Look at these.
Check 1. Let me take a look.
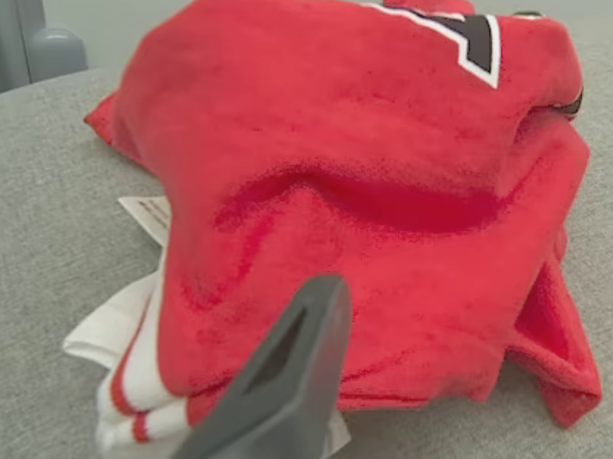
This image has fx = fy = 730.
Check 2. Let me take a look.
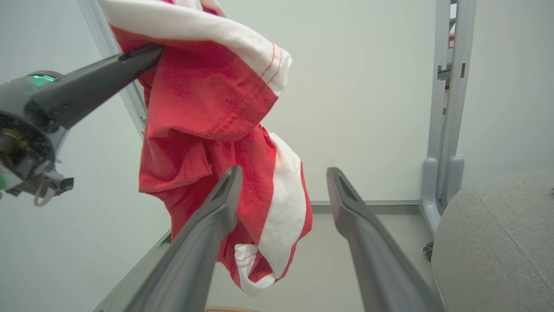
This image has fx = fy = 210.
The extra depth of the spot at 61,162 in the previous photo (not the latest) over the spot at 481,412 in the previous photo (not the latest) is 0.103 m.
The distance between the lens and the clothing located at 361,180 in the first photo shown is 0.143 m.
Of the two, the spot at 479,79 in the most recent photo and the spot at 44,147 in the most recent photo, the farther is the spot at 479,79 in the most recent photo.
